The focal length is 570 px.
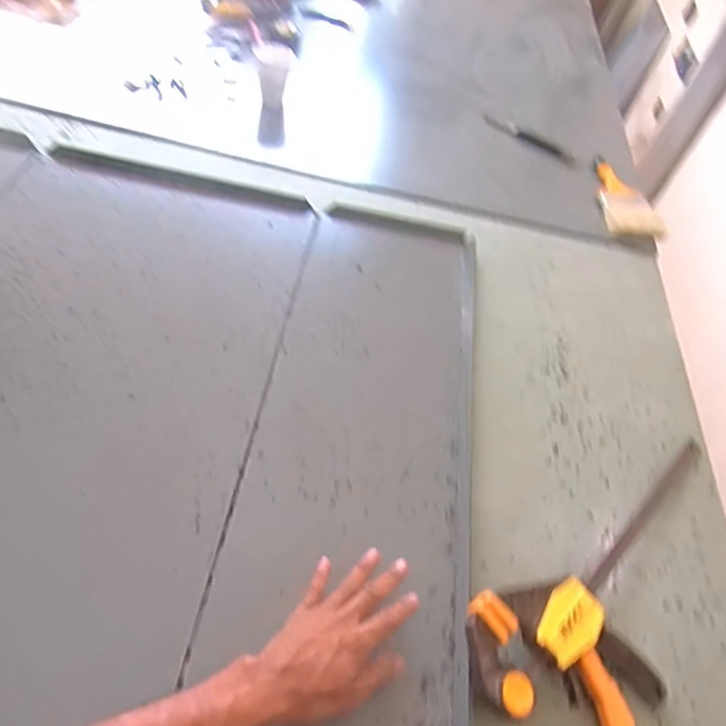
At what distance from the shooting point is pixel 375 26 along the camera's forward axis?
2.585 metres

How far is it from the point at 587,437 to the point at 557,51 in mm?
1226

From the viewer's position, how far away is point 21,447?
24.30 inches

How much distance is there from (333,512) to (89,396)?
0.308 meters

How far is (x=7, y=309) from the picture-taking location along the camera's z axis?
715 millimetres

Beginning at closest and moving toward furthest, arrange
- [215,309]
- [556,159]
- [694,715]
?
[694,715] → [215,309] → [556,159]

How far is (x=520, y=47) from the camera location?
4.930ft

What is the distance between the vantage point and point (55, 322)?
2.331 feet

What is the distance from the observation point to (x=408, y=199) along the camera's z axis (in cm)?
100.6

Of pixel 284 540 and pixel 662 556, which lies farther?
pixel 662 556

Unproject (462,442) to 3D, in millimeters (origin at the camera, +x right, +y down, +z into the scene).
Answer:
(119, 95, 684)

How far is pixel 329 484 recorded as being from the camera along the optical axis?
63.6 centimetres

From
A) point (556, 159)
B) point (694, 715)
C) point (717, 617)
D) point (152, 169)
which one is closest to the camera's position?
point (694, 715)

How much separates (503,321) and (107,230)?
0.591 metres

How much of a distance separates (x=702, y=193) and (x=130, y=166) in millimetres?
1570

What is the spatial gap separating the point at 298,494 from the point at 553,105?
3.649 feet

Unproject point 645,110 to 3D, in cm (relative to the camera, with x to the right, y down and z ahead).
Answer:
(107.4, -96.0, 218.6)

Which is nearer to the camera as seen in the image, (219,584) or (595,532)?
(219,584)

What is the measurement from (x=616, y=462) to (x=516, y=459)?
13.2 centimetres

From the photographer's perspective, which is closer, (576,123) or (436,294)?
(436,294)

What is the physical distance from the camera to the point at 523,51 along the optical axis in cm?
147.2

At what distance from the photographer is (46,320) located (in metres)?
0.709

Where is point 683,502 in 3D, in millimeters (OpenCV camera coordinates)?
(393, 170, 703)
